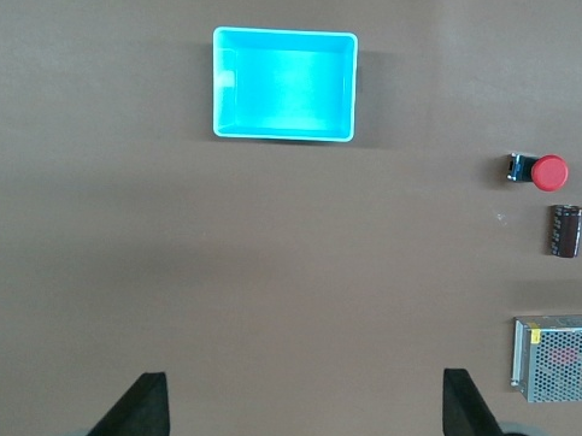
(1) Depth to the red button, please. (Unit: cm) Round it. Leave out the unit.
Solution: 49
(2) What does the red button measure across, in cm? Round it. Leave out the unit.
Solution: 4
